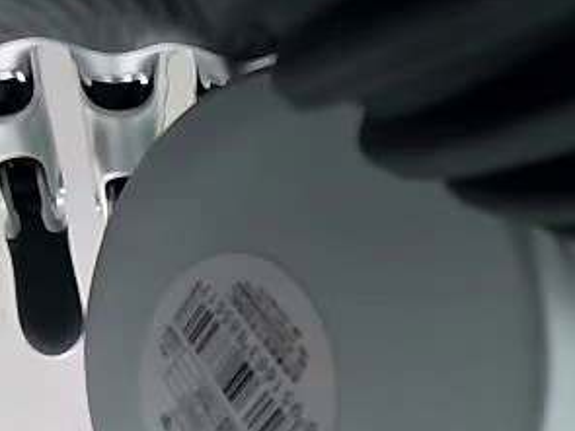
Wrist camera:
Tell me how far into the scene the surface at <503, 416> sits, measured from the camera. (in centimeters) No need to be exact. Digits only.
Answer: 7
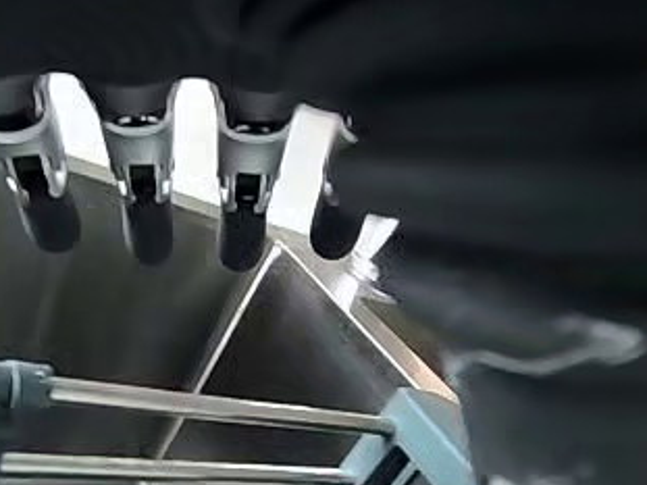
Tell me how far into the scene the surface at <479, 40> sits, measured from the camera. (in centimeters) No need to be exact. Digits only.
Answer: 5
